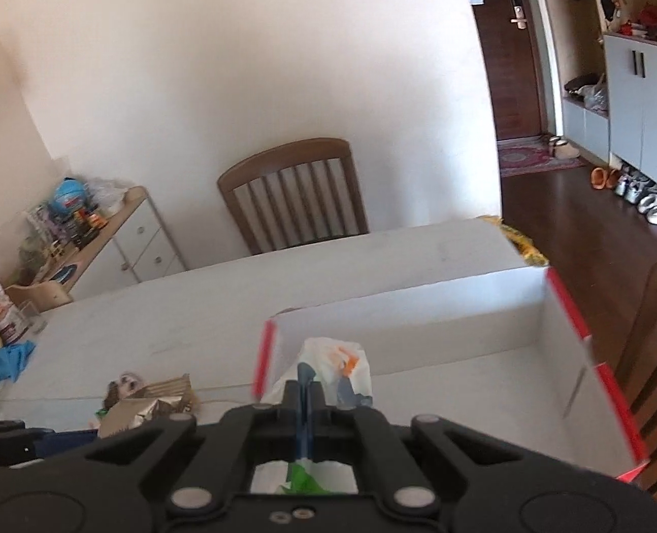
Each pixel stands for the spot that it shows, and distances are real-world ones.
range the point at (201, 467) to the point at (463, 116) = 1354 mm.
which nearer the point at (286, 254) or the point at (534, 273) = The point at (534, 273).
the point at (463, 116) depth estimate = 1186 mm.
